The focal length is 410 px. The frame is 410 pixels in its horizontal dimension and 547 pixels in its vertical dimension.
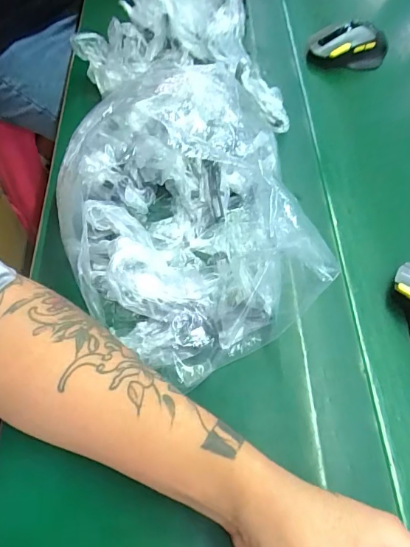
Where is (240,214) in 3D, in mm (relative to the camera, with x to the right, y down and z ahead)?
(36, -60, 414)

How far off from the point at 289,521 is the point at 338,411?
119 millimetres

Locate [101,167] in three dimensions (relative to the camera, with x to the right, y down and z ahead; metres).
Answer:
(-0.097, -0.099, 0.384)

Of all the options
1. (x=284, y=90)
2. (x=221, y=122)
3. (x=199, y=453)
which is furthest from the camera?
(x=284, y=90)

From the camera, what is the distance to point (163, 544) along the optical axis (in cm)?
28.6

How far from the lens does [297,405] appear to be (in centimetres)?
33.2

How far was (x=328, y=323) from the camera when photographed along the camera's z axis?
35.9 centimetres

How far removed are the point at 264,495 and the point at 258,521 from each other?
1.4 cm

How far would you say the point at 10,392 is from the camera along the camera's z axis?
0.920ft

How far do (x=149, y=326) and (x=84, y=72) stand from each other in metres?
0.350

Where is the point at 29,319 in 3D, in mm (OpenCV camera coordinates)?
(-123, 32, 289)

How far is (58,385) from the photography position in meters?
0.277

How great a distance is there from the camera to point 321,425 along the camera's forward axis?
324 millimetres

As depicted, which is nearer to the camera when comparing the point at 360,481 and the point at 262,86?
the point at 360,481

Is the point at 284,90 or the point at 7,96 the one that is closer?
the point at 284,90

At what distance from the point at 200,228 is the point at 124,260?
10.8 centimetres

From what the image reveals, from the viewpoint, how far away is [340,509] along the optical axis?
0.240 metres

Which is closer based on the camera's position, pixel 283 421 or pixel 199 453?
pixel 199 453

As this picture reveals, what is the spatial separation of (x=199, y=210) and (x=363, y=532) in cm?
29.0

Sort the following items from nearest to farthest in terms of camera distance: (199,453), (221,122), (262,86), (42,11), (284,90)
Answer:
(199,453) < (221,122) < (262,86) < (284,90) < (42,11)

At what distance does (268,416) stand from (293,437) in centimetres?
2.4

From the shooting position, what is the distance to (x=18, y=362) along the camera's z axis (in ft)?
0.908

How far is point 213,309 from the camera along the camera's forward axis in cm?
35.3
